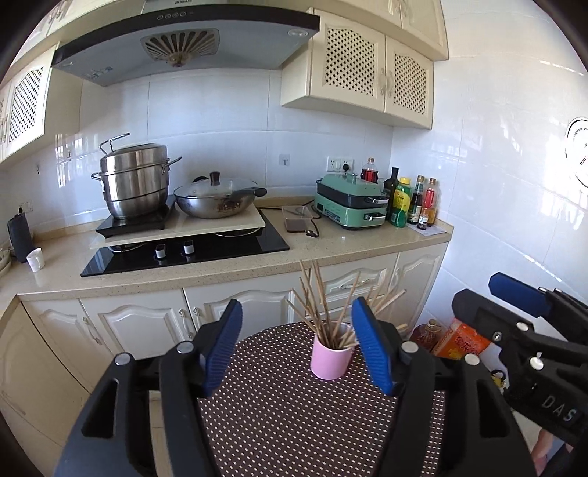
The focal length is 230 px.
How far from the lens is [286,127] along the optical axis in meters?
1.027

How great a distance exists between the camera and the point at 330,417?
1.090 ft

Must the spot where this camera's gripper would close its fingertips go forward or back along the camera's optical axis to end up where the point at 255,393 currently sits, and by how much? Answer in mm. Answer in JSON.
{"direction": "forward", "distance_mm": 247}

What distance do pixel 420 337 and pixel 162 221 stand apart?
1365 mm

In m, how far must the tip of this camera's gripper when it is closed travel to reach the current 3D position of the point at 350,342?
0.328

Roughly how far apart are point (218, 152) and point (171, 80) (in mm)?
460

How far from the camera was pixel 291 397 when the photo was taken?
375 millimetres

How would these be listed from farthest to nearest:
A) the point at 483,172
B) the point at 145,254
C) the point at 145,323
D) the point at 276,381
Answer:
the point at 483,172 → the point at 145,254 → the point at 145,323 → the point at 276,381

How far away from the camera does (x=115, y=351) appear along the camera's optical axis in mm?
591

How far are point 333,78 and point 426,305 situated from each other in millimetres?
1287

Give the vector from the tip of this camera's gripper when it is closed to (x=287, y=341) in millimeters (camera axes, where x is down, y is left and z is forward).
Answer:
(197, 20, 382)

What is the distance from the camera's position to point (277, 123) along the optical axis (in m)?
1.005

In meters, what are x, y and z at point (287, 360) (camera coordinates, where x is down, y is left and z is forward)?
(0.257, 0.019, 0.461)

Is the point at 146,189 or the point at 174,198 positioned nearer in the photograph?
the point at 146,189

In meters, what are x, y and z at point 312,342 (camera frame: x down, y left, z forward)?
(0.236, -0.040, 0.511)

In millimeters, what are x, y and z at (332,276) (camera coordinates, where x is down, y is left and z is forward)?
(106, -125, 776)

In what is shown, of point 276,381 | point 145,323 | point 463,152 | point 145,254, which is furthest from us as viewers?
point 463,152

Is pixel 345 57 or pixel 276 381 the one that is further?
pixel 345 57

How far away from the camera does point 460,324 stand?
882 mm

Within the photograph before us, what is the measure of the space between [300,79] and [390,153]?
0.836 m

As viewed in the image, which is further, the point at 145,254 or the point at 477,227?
the point at 477,227

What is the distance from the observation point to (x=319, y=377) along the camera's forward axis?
0.418 metres

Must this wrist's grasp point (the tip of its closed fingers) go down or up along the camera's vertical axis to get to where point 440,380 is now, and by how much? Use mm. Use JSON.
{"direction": "down", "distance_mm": 18}

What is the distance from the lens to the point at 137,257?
2.098 ft

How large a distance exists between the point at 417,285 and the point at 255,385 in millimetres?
971

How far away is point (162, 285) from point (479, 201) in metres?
1.303

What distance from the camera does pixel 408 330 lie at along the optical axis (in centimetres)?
125.4
